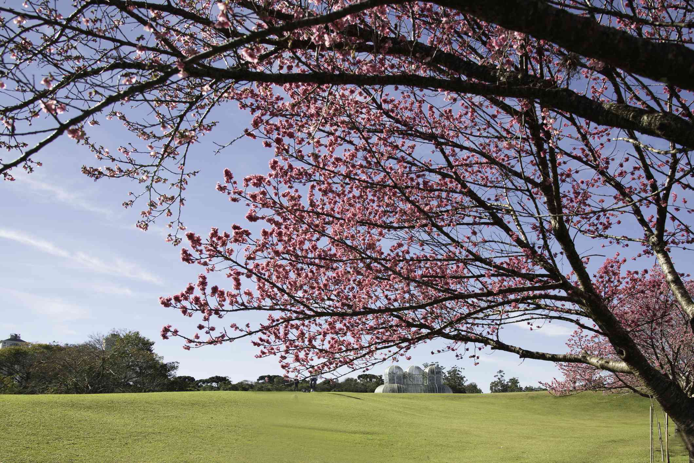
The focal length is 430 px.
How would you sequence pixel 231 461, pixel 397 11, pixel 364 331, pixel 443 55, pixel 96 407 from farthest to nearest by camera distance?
pixel 96 407 > pixel 231 461 > pixel 364 331 > pixel 397 11 > pixel 443 55

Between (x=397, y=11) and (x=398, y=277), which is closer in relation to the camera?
(x=397, y=11)

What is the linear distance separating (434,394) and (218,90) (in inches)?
1760

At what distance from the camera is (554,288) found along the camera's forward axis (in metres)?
6.64

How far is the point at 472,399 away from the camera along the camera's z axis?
138 ft

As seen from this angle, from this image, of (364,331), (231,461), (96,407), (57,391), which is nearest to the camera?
(364,331)

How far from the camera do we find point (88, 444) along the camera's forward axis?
39.1 feet

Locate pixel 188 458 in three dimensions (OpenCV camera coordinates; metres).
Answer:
(-4.27, 6.12, 11.62)

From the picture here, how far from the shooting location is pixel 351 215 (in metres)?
7.20

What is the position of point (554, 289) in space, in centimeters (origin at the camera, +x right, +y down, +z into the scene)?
(323, 90, 671)

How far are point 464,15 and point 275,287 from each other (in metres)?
4.40

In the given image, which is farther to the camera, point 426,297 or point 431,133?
point 426,297

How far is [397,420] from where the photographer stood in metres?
23.6

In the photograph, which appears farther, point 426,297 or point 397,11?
point 426,297

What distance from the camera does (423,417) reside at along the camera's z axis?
26609 millimetres

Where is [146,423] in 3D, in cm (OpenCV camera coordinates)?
(-705, 678, 1520)

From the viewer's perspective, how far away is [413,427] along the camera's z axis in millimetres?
21891

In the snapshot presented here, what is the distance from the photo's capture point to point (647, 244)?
863 centimetres

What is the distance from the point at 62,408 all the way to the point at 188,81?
15.9 m

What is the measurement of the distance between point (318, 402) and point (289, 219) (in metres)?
22.6

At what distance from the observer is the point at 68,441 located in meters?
12.0

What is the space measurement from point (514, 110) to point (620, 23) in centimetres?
327

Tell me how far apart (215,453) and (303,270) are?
7974 millimetres
